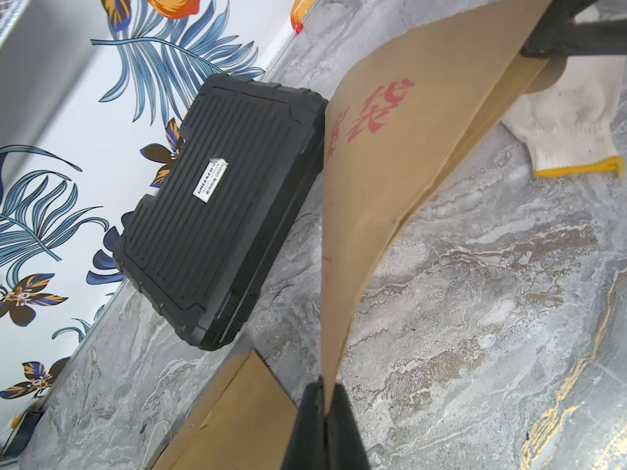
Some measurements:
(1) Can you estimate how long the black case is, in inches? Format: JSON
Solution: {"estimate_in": 13.6}
